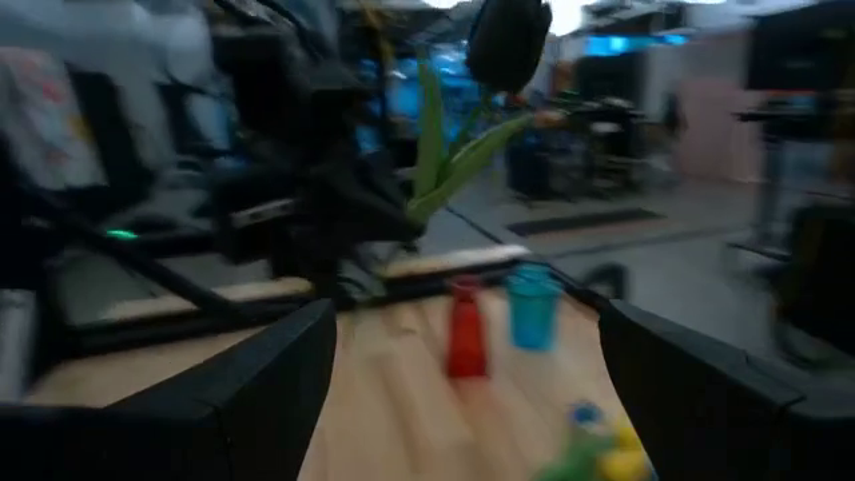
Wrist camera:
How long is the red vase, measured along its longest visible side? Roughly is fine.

11 cm

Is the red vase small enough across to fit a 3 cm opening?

No

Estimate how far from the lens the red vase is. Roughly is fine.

47 cm

